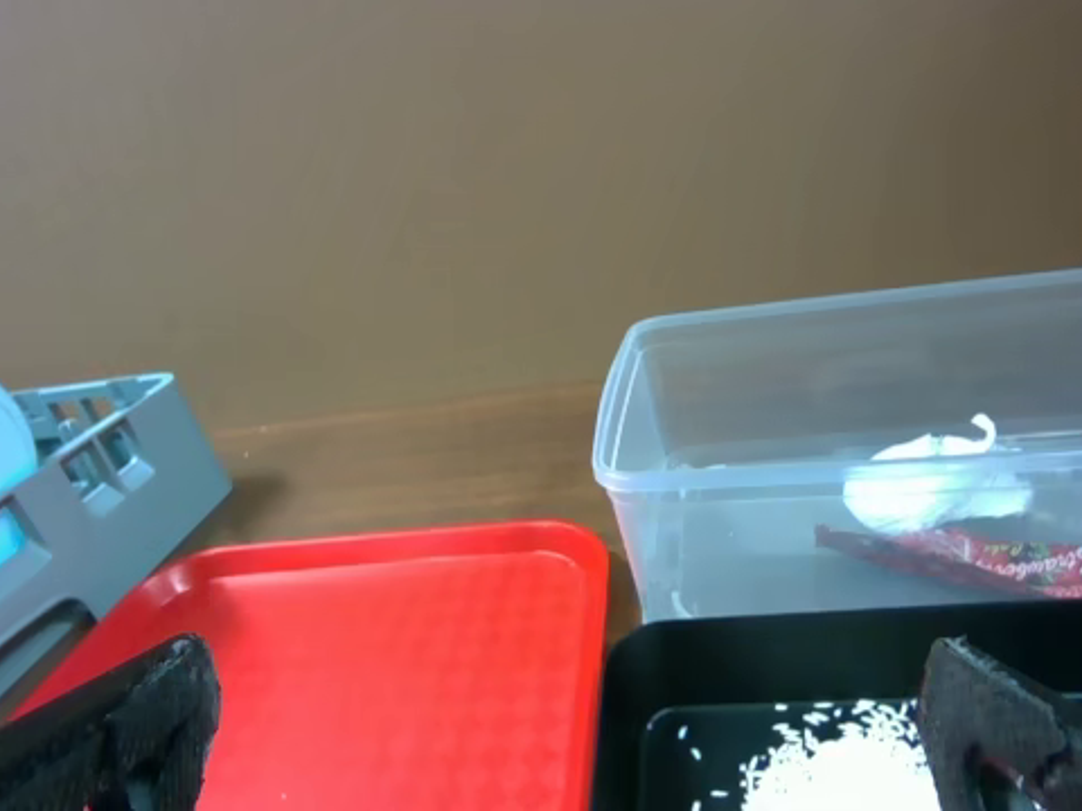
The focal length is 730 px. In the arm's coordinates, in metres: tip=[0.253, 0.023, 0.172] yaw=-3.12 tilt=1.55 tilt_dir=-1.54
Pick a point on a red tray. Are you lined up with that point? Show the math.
Red tray: pixel (406, 643)
Going straight down, the gripper lands: below the image
Gap right in the image ≈ -0.120 m
Gap up in the image ≈ 0.217 m
Image right, in the arm's axes = (cos(yaw), sin(yaw)) = (cos(-3.12), sin(-3.12)) = (-1.000, -0.022)
Image up, in the arm's axes = (-sin(yaw), cos(yaw)) = (0.022, -1.000)
Move = gap right * image right + gap up * image up = -0.120 * (-1.000, -0.022) + 0.217 * (0.022, -1.000) = (0.125, -0.214) m
New position = tip + move = (0.253, 0.023) + (0.125, -0.214) = (0.378, -0.191) m
Distance to move = sqrt(0.125^2 + (-0.214)^2) = 0.248 m
Lined up (within 0.02 m)? 0.248 >= 0.02, so no
